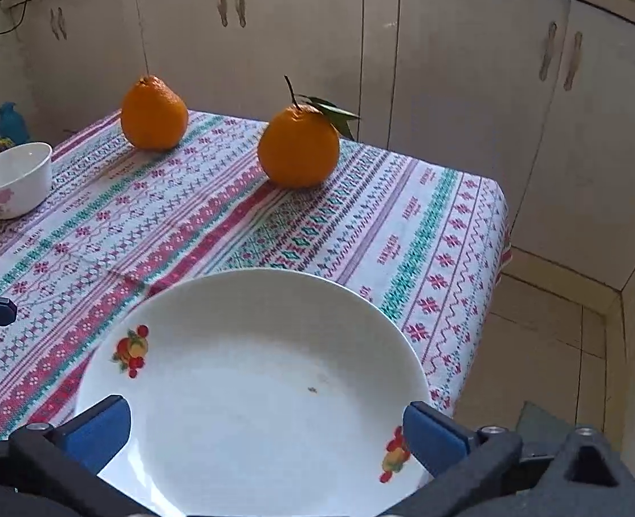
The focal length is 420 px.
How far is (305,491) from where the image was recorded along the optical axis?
0.190 meters

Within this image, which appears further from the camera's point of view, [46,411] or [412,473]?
[46,411]

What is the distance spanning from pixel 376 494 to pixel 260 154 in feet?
1.069

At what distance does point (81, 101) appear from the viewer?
1512mm

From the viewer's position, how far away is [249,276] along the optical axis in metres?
0.260

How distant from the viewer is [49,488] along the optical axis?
60 millimetres

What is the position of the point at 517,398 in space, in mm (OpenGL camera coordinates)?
(464, -300, -853)

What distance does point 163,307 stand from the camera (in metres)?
0.243

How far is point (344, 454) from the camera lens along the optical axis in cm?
21.0

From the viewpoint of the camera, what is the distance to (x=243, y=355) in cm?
25.1

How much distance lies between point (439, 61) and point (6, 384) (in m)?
1.005

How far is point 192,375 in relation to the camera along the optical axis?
240 mm

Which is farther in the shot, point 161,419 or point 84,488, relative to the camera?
point 161,419

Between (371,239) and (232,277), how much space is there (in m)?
0.149

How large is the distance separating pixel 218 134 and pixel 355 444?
42.3 cm

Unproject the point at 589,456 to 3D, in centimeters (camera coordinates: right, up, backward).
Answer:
(6.5, -4.3, -7.6)
